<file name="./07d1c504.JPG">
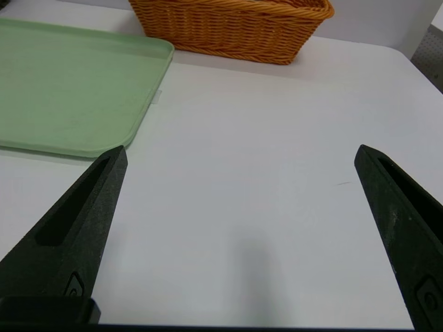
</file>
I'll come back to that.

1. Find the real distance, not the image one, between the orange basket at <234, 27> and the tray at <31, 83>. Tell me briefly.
About 258 millimetres apart.
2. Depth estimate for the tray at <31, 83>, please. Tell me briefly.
Depth: 328 millimetres.
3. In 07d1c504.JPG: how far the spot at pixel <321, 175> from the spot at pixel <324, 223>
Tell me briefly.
Looks like 55 millimetres.
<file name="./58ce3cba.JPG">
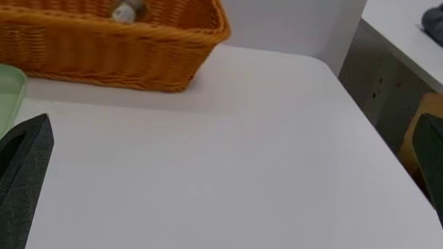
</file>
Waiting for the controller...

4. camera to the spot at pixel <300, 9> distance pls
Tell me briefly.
688 millimetres from the camera.
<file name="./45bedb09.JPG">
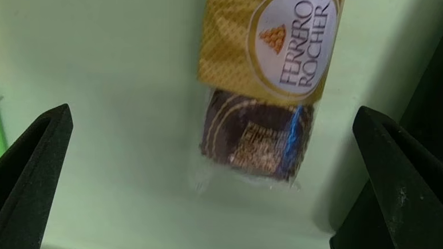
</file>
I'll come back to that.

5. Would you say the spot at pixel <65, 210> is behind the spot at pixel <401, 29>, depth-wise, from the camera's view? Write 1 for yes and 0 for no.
1
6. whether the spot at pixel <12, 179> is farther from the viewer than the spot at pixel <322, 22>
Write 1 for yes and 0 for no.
0
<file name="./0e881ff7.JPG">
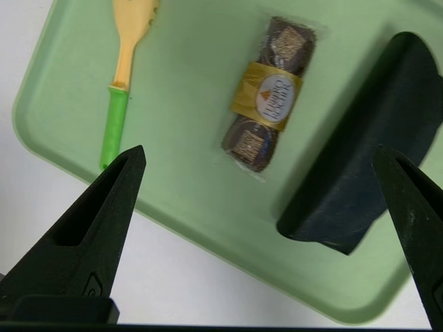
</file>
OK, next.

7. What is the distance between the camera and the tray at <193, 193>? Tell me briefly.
Roughly 275 millimetres.
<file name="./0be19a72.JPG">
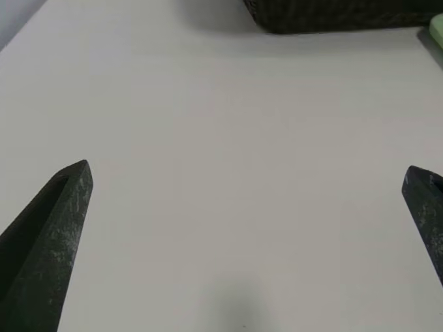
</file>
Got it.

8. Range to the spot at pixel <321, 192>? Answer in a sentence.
The spot at pixel <321, 192> sits about 258 millimetres away.
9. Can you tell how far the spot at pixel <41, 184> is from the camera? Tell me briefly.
Depth: 266 millimetres.
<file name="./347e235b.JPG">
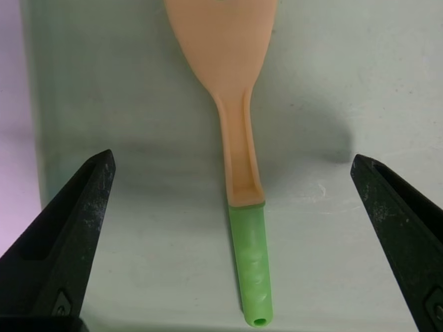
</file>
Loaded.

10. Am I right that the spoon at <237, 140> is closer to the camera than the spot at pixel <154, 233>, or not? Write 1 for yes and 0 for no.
1
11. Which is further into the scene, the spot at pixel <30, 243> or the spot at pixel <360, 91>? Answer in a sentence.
The spot at pixel <360, 91> is the farther one.
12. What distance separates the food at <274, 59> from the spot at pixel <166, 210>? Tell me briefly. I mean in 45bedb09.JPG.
approx 97 millimetres
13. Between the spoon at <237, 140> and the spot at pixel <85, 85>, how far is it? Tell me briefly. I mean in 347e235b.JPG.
Around 61 millimetres.
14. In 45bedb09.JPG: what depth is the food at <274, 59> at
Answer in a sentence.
It's 127 millimetres away.
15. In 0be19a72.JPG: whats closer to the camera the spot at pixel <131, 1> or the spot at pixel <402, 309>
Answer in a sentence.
That would be the spot at pixel <402, 309>.
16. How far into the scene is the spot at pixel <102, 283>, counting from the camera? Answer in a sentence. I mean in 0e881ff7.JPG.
I'd say 79 millimetres.
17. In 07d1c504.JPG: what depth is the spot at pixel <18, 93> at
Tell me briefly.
Maybe 311 millimetres.
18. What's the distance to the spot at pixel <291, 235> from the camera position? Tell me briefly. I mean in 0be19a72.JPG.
Around 233 millimetres.
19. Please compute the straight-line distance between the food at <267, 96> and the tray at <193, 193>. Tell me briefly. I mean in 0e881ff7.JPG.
Around 110 millimetres.
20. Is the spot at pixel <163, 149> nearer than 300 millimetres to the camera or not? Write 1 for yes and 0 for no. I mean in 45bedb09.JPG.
1
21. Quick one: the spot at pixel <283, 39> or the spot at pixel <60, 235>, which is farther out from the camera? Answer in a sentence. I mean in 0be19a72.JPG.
The spot at pixel <283, 39> is deeper.
